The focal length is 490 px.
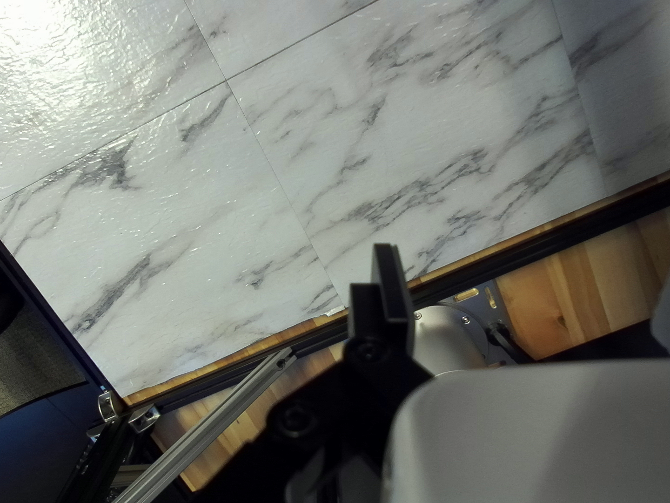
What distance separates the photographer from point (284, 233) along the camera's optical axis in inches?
21.06

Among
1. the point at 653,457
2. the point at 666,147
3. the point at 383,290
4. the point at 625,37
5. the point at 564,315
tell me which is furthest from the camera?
the point at 564,315

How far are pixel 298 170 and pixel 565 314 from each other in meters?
0.355

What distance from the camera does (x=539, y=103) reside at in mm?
490

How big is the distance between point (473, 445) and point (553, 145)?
1.639ft

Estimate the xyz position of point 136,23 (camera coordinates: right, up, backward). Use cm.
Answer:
(-18.7, 21.5, -45.9)

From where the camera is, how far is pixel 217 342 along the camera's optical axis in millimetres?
582

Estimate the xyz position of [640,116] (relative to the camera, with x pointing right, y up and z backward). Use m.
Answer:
(0.304, 0.134, -0.496)

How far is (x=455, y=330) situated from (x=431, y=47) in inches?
11.26

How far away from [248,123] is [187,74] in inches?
2.88

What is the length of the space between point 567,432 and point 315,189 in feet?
1.512

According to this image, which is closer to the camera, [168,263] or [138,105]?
[138,105]

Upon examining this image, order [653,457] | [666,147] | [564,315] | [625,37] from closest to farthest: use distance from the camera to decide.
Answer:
[653,457] < [625,37] < [666,147] < [564,315]

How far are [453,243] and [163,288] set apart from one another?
13.04 inches

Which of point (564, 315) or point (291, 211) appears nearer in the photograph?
point (291, 211)

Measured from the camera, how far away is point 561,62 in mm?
477

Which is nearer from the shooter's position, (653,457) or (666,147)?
(653,457)

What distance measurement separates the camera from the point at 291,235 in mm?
536

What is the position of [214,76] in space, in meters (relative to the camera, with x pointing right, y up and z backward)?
(-0.117, 0.170, -0.476)

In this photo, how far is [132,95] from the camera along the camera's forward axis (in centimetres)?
48.2

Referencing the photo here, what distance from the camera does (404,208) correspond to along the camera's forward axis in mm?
527

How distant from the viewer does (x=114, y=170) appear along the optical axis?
20.00 inches

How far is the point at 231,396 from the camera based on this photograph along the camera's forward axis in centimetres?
52.9
